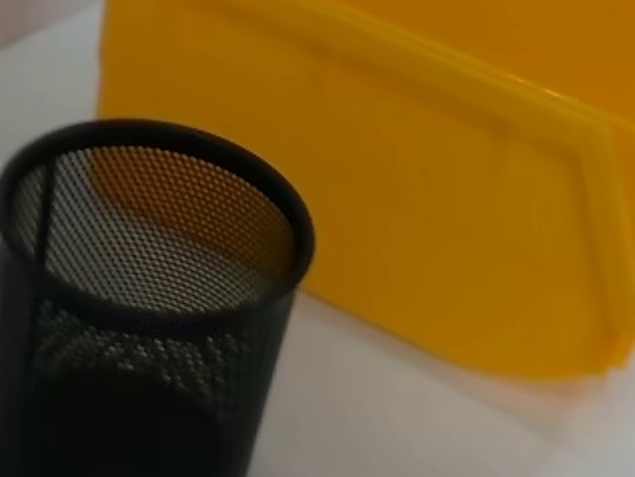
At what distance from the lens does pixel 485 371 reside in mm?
449

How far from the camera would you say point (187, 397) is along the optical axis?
30.5 centimetres

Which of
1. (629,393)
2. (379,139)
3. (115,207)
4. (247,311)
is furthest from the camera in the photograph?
(629,393)

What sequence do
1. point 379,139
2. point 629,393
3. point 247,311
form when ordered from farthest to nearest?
point 629,393
point 379,139
point 247,311

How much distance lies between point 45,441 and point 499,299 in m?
0.167

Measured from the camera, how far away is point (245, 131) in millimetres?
425

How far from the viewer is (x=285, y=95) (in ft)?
1.338

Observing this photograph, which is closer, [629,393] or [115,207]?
[115,207]

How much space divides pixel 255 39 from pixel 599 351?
153 millimetres

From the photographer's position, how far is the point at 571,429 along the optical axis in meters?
0.436

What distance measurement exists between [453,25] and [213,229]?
0.192 m

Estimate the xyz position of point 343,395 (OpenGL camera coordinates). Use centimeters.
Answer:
(0.9, -5.4, -42.1)

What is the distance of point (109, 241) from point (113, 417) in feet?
0.224

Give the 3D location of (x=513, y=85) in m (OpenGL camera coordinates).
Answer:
(0.059, 0.046, -0.371)

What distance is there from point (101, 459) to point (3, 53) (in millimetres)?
280

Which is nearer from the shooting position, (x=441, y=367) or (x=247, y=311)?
(x=247, y=311)

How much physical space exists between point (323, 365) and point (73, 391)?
0.463ft

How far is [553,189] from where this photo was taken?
380 millimetres

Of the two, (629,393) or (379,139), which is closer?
(379,139)

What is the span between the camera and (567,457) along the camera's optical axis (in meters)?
0.424

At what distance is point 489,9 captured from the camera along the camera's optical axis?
49.4cm

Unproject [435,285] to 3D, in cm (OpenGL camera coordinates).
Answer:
(4.1, -1.6, -42.5)

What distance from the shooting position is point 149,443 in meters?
0.314
